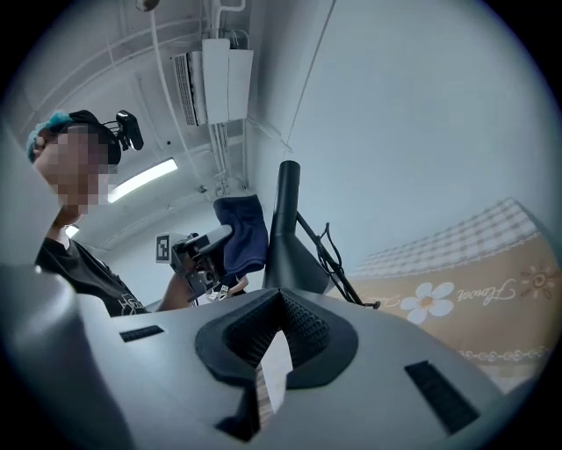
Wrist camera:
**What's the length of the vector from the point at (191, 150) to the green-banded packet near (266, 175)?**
This image doesn't seem to have a green-banded packet in it.

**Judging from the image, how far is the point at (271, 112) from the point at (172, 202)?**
Around 2.44 m.

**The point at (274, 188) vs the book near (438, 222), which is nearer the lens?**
There isn't a book in this view.

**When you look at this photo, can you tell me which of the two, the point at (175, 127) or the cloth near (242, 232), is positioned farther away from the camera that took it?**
The point at (175, 127).

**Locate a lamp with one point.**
(286, 237)

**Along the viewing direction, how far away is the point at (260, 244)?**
Around 0.24 m.

